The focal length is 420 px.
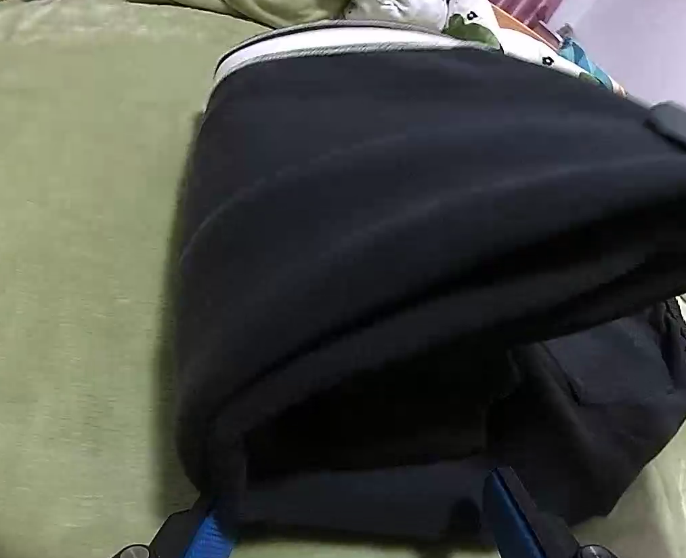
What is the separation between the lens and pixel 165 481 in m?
0.097

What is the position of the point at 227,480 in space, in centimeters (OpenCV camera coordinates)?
(-2.7, 4.4, 8.4)

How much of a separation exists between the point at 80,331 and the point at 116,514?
2.45 inches

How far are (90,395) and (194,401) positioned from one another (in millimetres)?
54

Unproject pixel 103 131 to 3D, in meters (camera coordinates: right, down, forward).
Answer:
(-0.142, -0.096, 0.211)

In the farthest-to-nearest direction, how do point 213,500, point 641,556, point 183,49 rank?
point 183,49 > point 641,556 > point 213,500

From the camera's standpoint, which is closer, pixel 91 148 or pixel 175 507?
pixel 175 507

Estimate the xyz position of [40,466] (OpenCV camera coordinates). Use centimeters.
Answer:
(-8.3, 4.5, 8.2)

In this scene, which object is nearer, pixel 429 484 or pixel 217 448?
pixel 217 448

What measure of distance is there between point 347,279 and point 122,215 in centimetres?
13.8

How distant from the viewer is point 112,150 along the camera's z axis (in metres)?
0.200

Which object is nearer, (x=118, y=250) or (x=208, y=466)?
(x=208, y=466)

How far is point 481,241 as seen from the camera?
0.069 m

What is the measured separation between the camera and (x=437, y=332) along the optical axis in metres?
0.073

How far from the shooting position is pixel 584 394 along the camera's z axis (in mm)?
179

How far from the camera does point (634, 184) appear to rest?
2.57 inches

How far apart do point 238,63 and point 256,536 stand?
9.42 inches

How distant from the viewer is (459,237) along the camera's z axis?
0.229 feet

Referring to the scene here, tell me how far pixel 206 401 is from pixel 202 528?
0.101 feet

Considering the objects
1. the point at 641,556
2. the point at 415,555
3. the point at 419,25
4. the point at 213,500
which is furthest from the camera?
the point at 419,25

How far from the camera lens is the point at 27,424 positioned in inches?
3.47

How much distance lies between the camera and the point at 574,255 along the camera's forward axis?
71mm

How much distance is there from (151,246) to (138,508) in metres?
0.104
